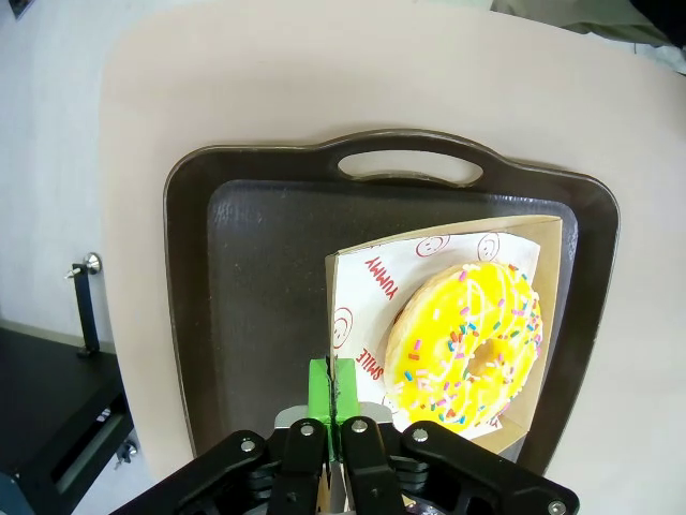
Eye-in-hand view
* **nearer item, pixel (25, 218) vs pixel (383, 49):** pixel (383, 49)
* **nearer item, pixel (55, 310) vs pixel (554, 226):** pixel (554, 226)
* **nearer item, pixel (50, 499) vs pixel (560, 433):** pixel (560, 433)
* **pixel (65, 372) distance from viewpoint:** 101cm
